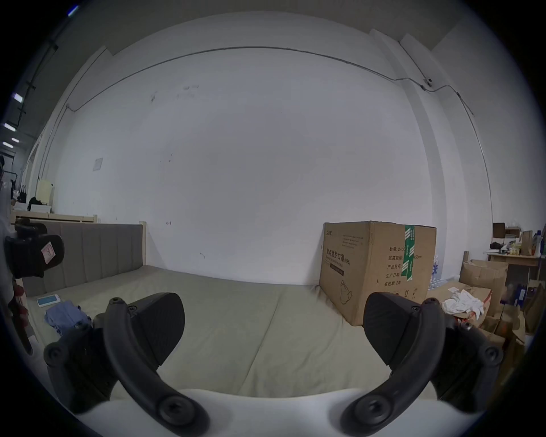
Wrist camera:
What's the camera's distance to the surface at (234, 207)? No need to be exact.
1.20 m

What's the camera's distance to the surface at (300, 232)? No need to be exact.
1.21 m

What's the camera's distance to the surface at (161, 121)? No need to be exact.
1.21 m

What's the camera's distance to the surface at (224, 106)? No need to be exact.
1.23 m

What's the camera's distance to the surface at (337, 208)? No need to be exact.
1.23 m

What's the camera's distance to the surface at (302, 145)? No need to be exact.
1.24 m

